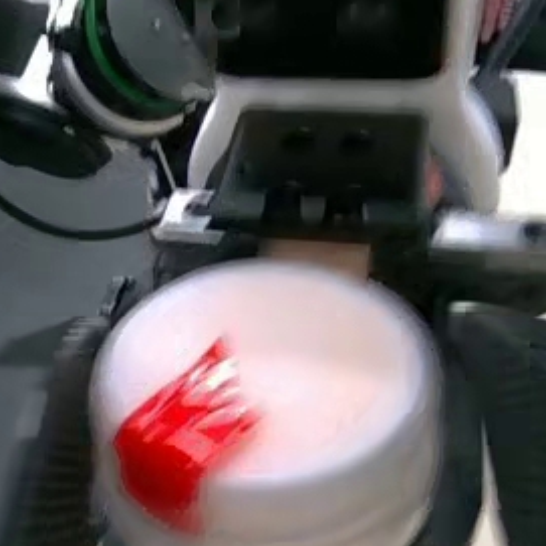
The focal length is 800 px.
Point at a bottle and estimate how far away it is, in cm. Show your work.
Position in the image: (268, 393)
Opposite edges: (107, 513), (424, 513)
Span in pixels = 424 - 107 = 317 px
Physical span ~ 3.4 cm
Depth = focal length * physical span / span in pixels = 800 * 3.4 / 317 = 8.6 cm
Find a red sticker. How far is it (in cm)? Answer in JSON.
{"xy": [196, 424], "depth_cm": 8.2}
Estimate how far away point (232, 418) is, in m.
0.083
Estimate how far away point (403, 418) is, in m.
0.084
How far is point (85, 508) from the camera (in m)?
0.078
